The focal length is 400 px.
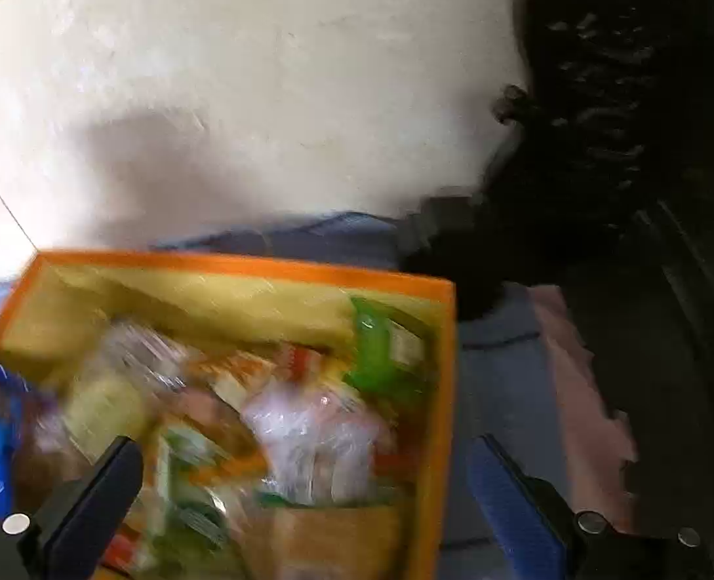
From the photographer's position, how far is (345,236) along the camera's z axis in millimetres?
356

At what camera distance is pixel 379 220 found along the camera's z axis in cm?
35.9

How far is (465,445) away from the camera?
0.893 ft

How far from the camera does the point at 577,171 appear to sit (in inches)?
9.28

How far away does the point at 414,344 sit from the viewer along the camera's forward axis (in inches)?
9.48

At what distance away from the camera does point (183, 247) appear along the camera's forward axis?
0.36m

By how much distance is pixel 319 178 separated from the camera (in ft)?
1.06

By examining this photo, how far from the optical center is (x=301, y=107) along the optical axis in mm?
272

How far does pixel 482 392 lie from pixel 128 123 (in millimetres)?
341

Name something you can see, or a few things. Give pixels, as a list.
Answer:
- white packet [311,441]

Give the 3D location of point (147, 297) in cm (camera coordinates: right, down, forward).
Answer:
(-15.6, 0.4, 27.4)

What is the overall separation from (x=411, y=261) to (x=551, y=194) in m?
0.11

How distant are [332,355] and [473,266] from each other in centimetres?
12.3

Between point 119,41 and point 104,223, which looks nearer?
point 119,41

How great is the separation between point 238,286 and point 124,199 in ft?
0.51

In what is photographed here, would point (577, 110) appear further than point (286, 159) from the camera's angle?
No

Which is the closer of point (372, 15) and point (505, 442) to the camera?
point (372, 15)

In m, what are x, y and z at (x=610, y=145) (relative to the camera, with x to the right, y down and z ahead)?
(0.172, -0.098, 0.219)
